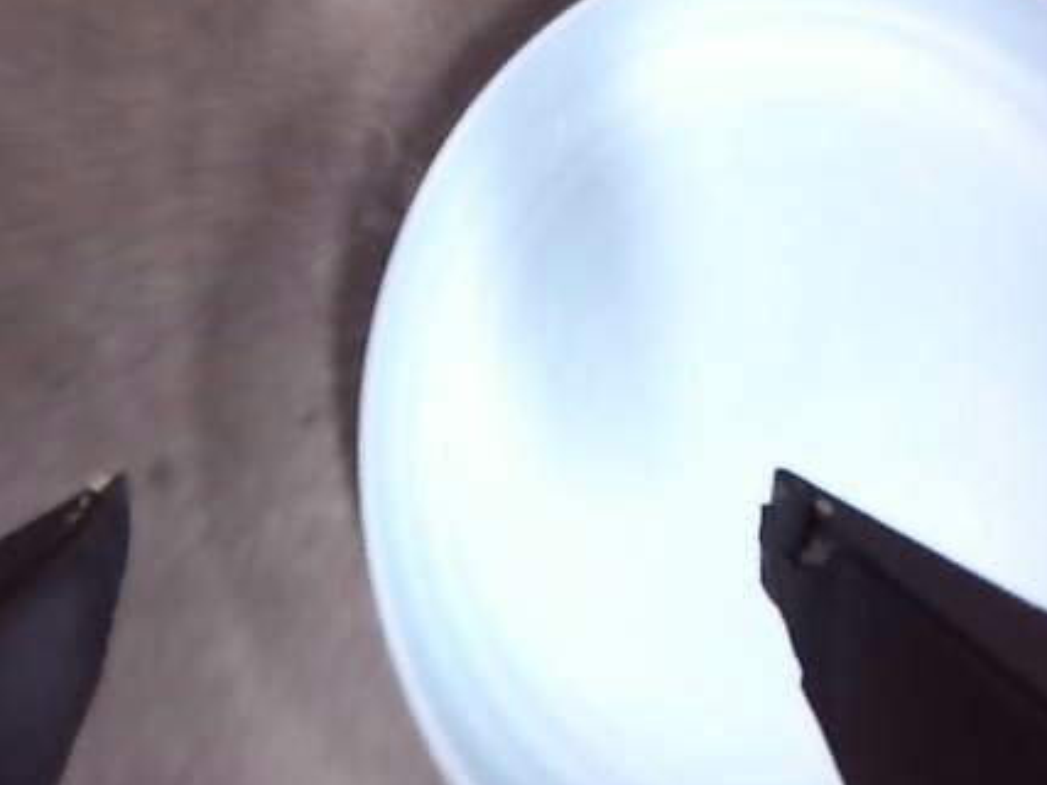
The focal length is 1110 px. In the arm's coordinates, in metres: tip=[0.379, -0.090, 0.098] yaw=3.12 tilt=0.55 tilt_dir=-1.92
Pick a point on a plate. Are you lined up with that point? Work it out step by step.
Plate: pixel (798, 386)
Spot straight below the gripper: (374, 497)
Gap right in the image ≈ 0.092 m
Gap up in the image ≈ 0.022 m
Image right, in the arm's axes = (cos(yaw), sin(yaw)) = (cos(3.12), sin(3.12)) = (-1.000, 0.022)
Image up, in the arm's axes = (-sin(yaw), cos(yaw)) = (-0.022, -1.000)
Move = gap right × image right + gap up × image up = 0.092 × (-1.000, 0.022) + 0.022 × (-0.022, -1.000) = (-0.092, -0.020) m
Target = tip + move = (0.379, -0.090) + (-0.092, -0.020) = (0.287, -0.110) m
Length of the move = √((-0.092)² + (-0.020)²) = 0.094 m
Lined up (within 0.02 m)? 0.094 ≥ 0.02, so no
